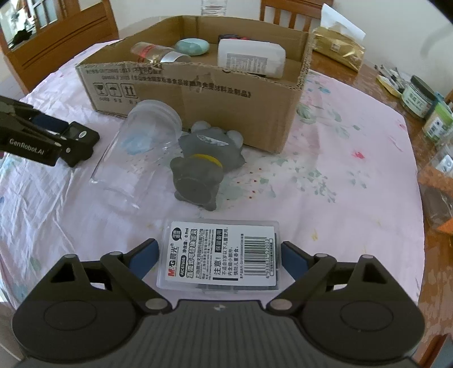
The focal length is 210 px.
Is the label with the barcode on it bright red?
No, the label with the barcode is white.
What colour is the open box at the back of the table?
The open box is brown.
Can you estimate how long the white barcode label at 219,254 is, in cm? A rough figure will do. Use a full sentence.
The actual length of the white barcode label at 219,254 is close to 8 cm.
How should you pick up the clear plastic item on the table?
Grip it gently by its sides, as thin clear plastic could crack or bend if squeezed hard.
